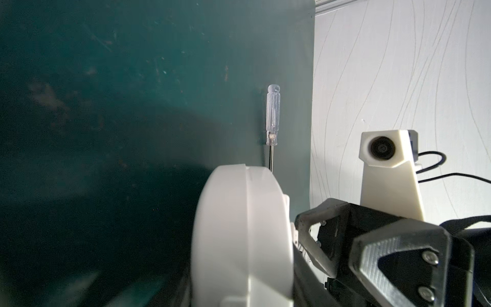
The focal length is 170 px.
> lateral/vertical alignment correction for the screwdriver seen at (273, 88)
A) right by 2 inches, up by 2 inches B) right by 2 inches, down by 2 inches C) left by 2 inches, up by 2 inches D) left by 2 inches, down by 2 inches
A)
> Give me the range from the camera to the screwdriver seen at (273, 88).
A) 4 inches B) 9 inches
B)
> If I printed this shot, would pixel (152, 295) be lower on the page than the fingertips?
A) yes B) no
A)
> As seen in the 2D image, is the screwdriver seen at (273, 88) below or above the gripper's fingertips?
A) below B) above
B)
